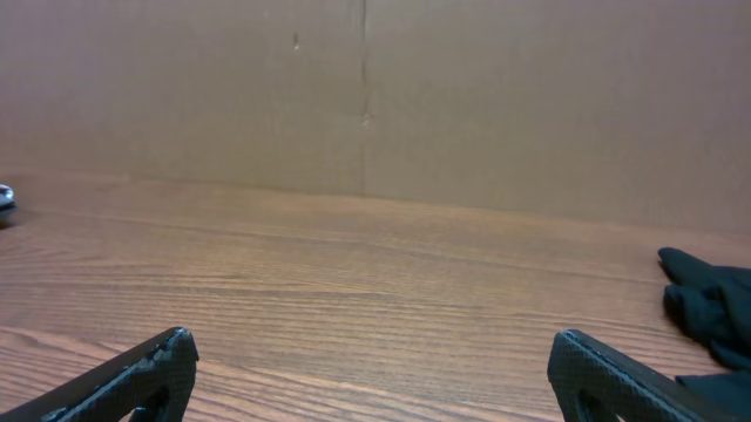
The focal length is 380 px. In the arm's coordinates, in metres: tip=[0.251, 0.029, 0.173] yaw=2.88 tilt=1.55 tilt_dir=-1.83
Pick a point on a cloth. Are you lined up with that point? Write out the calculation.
Cloth: at (708, 293)
Spot straight below the gripper: below the image
Gap right in the image ≈ 0.321 m
Gap up in the image ≈ 0.216 m
Image right, in the arm's axes = (cos(yaw), sin(yaw)) = (cos(2.88), sin(2.88)) = (-0.966, 0.259)
Image up, in the arm's axes = (-sin(yaw), cos(yaw)) = (-0.259, -0.966)
Move = gap right * image right + gap up * image up = 0.321 * (-0.966, 0.259) + 0.216 * (-0.259, -0.966) = (-0.366, -0.126) m
Target = tip + move = (0.251, 0.029) + (-0.366, -0.126) = (-0.115, -0.097) m
Length of the move = sqrt((-0.366)^2 + (-0.126)^2) = 0.387 m
Lined up (within 0.02 m)? 0.387 >= 0.02, so no
